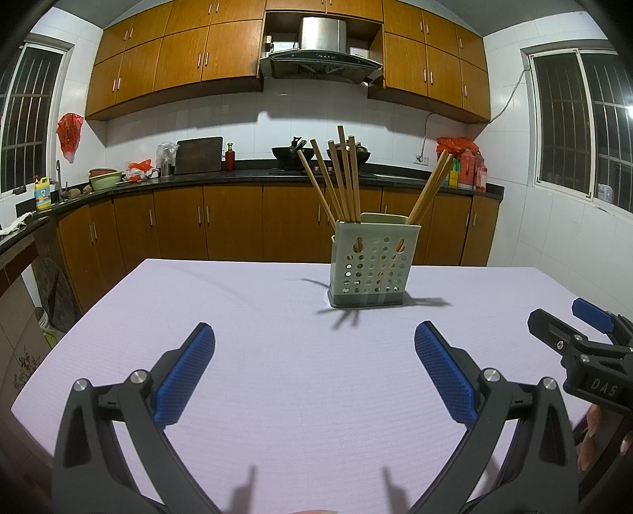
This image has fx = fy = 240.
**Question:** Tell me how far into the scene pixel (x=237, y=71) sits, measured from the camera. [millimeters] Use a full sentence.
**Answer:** The camera is separated from pixel (x=237, y=71) by 1255 millimeters.

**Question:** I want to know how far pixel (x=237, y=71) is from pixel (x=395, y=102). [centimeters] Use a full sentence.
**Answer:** As the crow flies, pixel (x=237, y=71) to pixel (x=395, y=102) is 134.9 centimeters.

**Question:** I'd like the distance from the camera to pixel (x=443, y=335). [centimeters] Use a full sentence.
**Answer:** The camera is separated from pixel (x=443, y=335) by 32.6 centimeters.

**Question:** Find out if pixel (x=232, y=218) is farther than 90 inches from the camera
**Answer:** no

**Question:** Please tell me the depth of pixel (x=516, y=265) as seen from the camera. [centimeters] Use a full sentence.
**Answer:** Pixel (x=516, y=265) appears at a camera distance of 150.4 centimeters.

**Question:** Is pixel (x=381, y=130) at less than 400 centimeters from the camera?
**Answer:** yes

